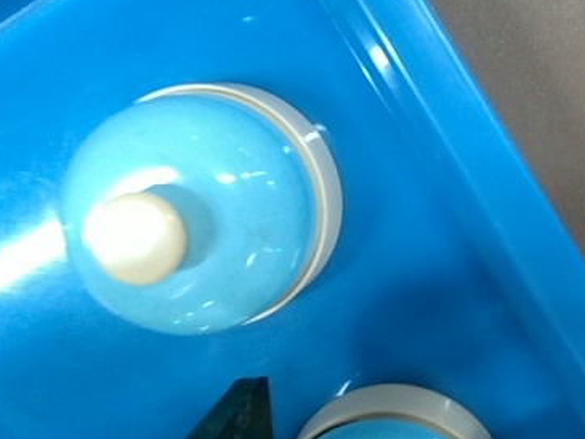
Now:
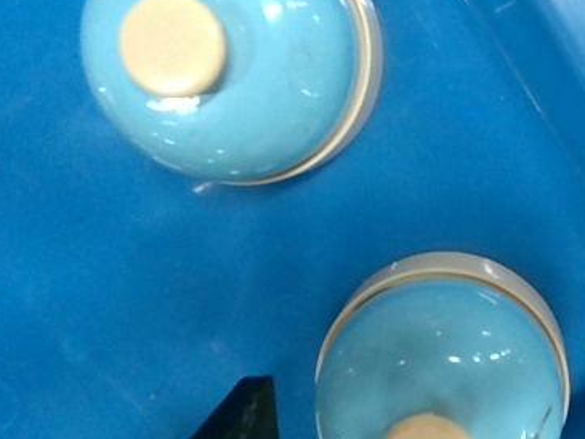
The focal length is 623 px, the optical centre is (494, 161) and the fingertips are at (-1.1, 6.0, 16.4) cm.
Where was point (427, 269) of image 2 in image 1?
[373, 409]
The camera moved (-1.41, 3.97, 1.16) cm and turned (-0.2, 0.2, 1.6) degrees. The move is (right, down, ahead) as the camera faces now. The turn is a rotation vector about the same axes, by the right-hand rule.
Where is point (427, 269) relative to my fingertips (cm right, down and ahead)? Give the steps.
In image 1: (373, 409)
Lens distortion: small
Without the rotation = (373, 409) rotated by (0.2, -0.2, -1.6) degrees = (378, 410)
Disparity in y = 410 − 269 = 141 px
Pixels from centre = 410 − 161 = 249 px
Depth = (focal length × move down − pixels from centre × move ahead) ÷ disparity = (623 × 3.97 − 249 × 1.16) ÷ 141 = (2473.31 − 288.84) ÷ 141 = 2184.47 ÷ 141 = 15.5 cm
Right of the camera = (x − centre x) × depth ÷ focal length = (427 − 494) × 15.5 ÷ 623 = -1.7 cm
Down from the camera = (y − centre y) × depth ÷ focal length = (269 − 161) × 15.5 ÷ 623 = 2.7 cm
Offset = (right, down, depth) − fingertips = (-1.7, 2.7, 15.5) − (-1.1, 6.0, 16.4) = (-0.6, -3.3, -0.9) cm
Would closing now pinch that exact spot? no
